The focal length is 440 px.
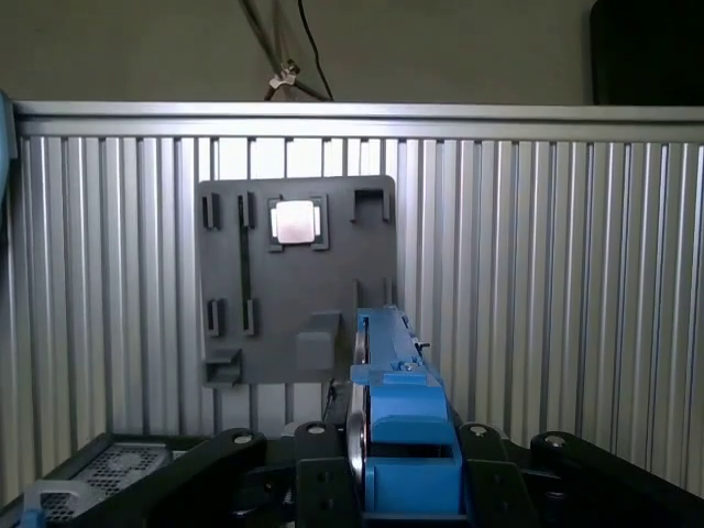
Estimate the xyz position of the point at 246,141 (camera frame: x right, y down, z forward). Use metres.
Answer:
(-0.109, -0.134, 0.454)

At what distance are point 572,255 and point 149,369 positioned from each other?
468 millimetres

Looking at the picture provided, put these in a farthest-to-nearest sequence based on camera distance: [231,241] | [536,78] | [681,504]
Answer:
1. [536,78]
2. [231,241]
3. [681,504]

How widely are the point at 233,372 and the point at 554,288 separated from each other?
34.8 centimetres

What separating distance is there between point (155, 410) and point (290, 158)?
1.005 ft

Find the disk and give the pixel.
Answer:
(388,363)

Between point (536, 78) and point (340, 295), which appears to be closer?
point (340, 295)

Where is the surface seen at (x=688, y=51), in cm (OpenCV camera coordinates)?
(90.6, -59.0, 116.2)

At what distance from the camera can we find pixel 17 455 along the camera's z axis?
46.7 centimetres

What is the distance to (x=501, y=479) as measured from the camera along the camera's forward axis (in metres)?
0.090

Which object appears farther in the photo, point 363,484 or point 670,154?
point 670,154

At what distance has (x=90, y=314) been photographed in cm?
46.3

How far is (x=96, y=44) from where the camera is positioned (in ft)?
4.201

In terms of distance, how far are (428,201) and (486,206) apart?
62 millimetres

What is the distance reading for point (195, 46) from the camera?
1275 millimetres

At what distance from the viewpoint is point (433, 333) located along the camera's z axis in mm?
464

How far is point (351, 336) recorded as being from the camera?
456 millimetres

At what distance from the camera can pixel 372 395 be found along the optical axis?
0.382ft
